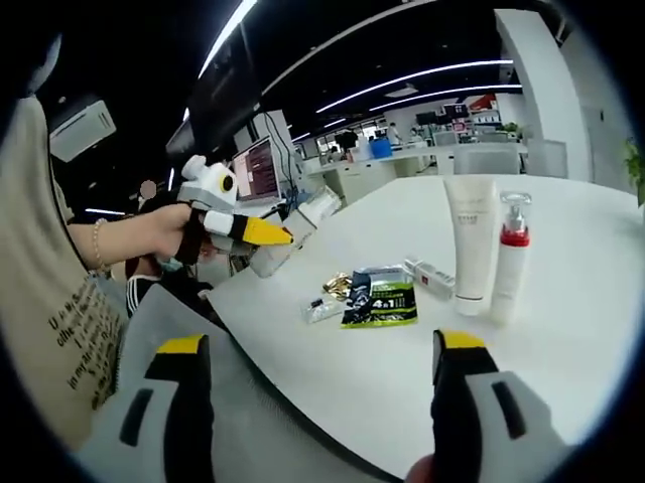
Input: Range to the small white box at pixel x=433, y=274? Answer in mm. No need to be exact. Say it as you would aloud.
Output: Three hundred one millimetres.
Input: Range to the white tube at pixel x=471, y=236? Answer in mm. No need to be exact. Say it as you would aloud.
Output: One hundred ninety-three millimetres.
Input: Range to point x=294, y=348? Answer in mm. No need to be exact. Say it as you would aloud.
Output: Two hundred ninety millimetres.
Input: Range to point x=259, y=411? Answer in mm. No need to be exact. Say it as you would aloud.
Output: Two hundred two millimetres.
Input: Range to point x=269, y=340? Answer in mm. No need to be exact. Say it as you would aloud.
Output: Three hundred twenty millimetres.
Input: Range to point x=428, y=237? Answer in mm. No need to be exact. Say it as you would aloud.
Output: Four hundred sixty-one millimetres.
